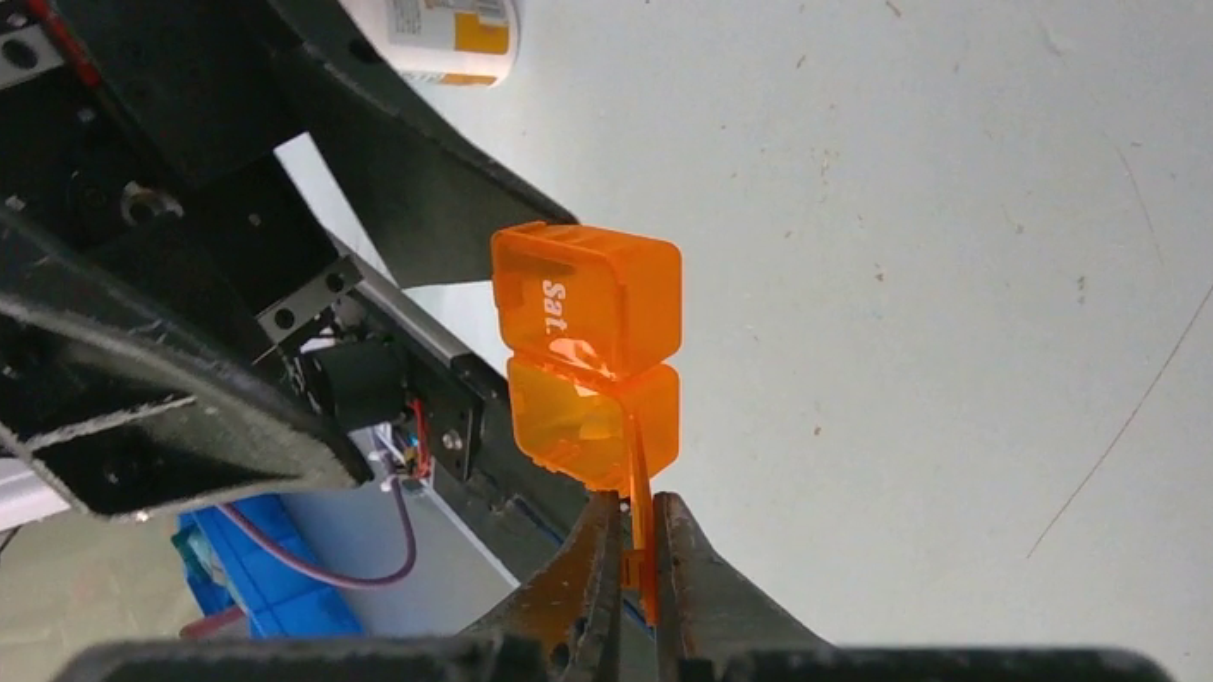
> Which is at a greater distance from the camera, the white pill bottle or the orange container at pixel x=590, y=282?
The white pill bottle
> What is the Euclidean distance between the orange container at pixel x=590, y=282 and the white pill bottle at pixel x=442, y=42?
26 cm
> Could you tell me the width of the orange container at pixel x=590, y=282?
3 cm
